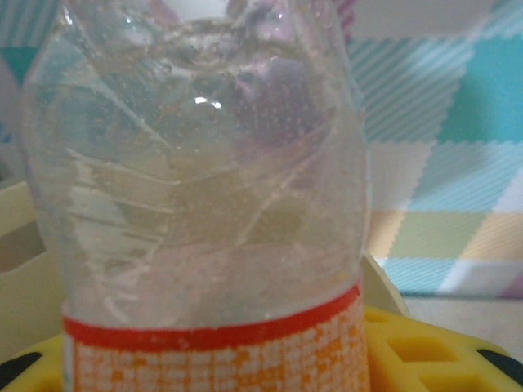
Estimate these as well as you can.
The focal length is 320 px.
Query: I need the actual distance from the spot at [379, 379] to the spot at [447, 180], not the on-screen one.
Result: 0.300 metres.
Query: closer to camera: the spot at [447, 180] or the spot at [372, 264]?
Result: The spot at [372, 264].
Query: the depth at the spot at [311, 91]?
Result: 0.250 metres.
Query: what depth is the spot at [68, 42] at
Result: 0.230 metres.
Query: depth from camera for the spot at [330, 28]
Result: 0.220 metres.
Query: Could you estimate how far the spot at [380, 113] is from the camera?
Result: 0.263 metres.
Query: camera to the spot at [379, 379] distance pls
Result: 0.060 metres.
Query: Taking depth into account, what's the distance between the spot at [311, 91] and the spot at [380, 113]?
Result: 0.061 metres.
